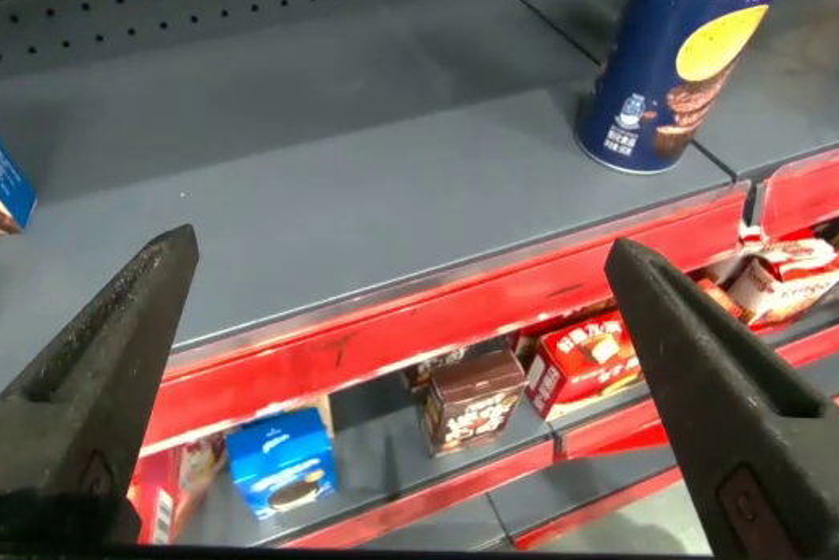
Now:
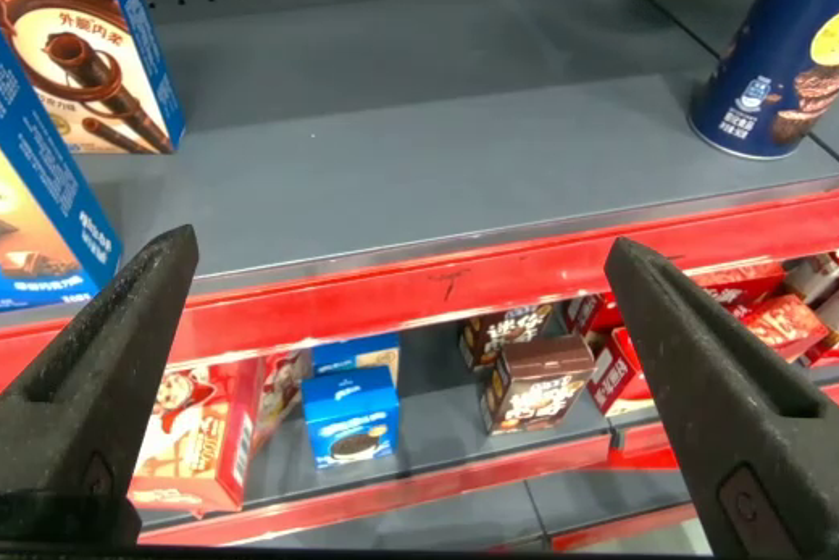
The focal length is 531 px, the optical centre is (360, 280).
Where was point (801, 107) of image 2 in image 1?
[677, 121]
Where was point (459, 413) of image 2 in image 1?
[400, 440]
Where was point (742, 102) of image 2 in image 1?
[622, 120]
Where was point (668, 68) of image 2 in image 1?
[553, 82]
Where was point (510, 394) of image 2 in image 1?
[446, 419]
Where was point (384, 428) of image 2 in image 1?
[321, 472]
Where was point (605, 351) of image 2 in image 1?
[537, 358]
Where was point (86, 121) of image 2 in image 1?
out of view
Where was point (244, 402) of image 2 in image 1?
[156, 480]
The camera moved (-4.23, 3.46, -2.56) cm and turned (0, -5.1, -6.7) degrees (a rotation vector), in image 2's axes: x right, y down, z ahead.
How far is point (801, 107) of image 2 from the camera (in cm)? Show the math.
Match in image 1: (677, 121)
Lens distortion: small
Corrected for the turn = (677, 121) rotated by (0, 5.1, 6.7) degrees = (763, 154)
Disparity in y = 154 − 107 = 47 px
Pixels from centre = 154 − 280 = -126 px
Depth = (focal length × move down − pixels from centre × move ahead) / disparity = (531 × 3.46 − (-126) × (-2.56)) / 47 = (1837.26 − 322.56) / 47 = 1514.7 / 47 = 32.2 cm
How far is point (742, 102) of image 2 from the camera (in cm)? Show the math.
Match in image 1: (622, 120)
Lens distortion: small
Corrected for the turn = (622, 120) rotated by (0, 5.1, 6.7) degrees = (702, 148)
Disparity in y = 148 − 102 = 46 px
Pixels from centre = 148 − 280 = -132 px
Depth = (focal length × move down − pixels from centre × move ahead) / disparity = (531 × 3.46 − (-132) × (-2.56)) / 46 = (1837.26 − 337.92) / 46 = 1499.34 / 46 = 32.6 cm
